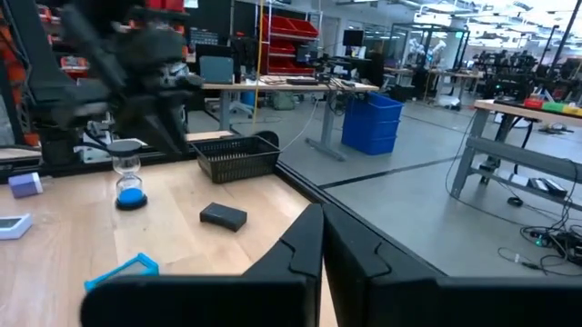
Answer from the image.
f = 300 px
Operator: Which is closest to the camera between the spot at pixel (292,172) and the spot at pixel (165,41)? Answer in a sentence.
Robot: Of the spot at pixel (292,172) and the spot at pixel (165,41), the one in front from the camera's view is the spot at pixel (165,41).
Operator: Please tell me the depth of the spot at pixel (136,111) as seen from the camera. Answer in a sentence.
Robot: The spot at pixel (136,111) appears at a camera distance of 1.1 feet.
Operator: distance camera the spot at pixel (537,160)
Answer in a sentence.
Robot: In this image, the depth of the spot at pixel (537,160) is roughly 7.3 feet.
Operator: Which is closer to where the photo was taken from, the spot at pixel (328,41) or the spot at pixel (412,223)? Answer in a sentence.
Robot: Of the spot at pixel (328,41) and the spot at pixel (412,223), the one in front from the camera's view is the spot at pixel (412,223).
Operator: Need depth of the spot at pixel (343,37) from the camera. Answer in a sentence.
Robot: Judging by eye, the spot at pixel (343,37) is 17.4 feet from the camera.
Operator: Straight-line distance, the spot at pixel (343,37) to the spot at pixel (136,111)? Answer in a sentence.
Robot: distance from the spot at pixel (343,37) to the spot at pixel (136,111) is roughly 18.3 feet
